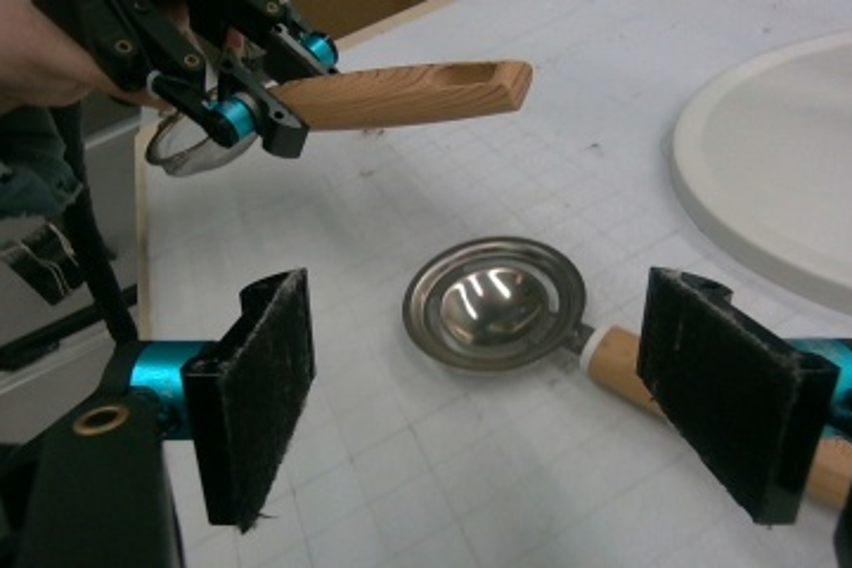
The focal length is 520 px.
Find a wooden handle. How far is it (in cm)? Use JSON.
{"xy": [422, 93], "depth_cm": 16.6}
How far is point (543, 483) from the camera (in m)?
0.165
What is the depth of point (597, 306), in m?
0.208
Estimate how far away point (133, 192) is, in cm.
186.1
